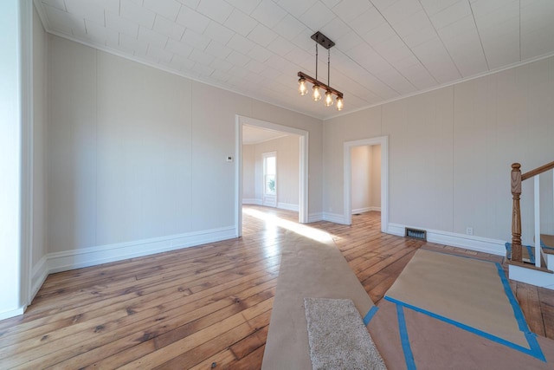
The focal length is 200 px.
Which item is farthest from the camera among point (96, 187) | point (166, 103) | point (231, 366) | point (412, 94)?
point (412, 94)

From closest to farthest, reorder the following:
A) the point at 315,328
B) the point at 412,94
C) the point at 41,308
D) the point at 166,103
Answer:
the point at 315,328
the point at 41,308
the point at 166,103
the point at 412,94

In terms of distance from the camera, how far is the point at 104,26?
2344mm

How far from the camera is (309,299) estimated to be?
6.14ft

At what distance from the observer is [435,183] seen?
148 inches

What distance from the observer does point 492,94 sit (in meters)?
3.18

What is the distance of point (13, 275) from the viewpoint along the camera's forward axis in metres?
1.67

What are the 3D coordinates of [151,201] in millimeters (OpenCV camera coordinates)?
(-1942, 254, 3104)

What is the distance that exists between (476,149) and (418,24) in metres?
2.36

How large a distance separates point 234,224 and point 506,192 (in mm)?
4509

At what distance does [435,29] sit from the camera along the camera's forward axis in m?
2.31

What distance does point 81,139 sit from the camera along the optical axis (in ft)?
8.51

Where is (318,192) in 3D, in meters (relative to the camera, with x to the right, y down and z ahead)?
(1.16, 0.22, 5.70)

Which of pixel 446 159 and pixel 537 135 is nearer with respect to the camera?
pixel 537 135

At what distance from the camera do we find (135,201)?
297 centimetres

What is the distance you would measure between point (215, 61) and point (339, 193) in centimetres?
410

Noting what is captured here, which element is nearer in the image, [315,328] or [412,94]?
[315,328]

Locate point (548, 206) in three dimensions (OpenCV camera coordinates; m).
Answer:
(3.70, 0.30, 2.75)

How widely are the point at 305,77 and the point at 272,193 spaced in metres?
6.53

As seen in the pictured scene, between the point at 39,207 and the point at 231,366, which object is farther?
the point at 39,207

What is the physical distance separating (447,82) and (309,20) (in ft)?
9.72

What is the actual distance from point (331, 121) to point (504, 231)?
13.1ft

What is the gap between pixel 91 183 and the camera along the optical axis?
104 inches
